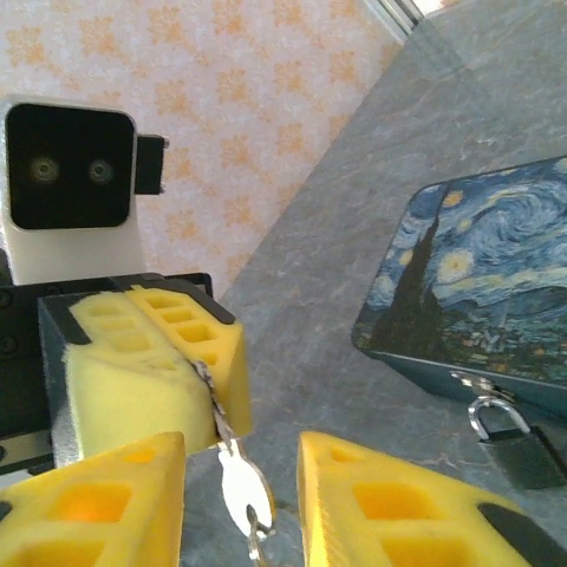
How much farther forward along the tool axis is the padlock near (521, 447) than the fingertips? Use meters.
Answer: 0.101
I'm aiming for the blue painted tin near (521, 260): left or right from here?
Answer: right
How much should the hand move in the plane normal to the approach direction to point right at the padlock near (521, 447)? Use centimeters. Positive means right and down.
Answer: [14.0, 10.4]
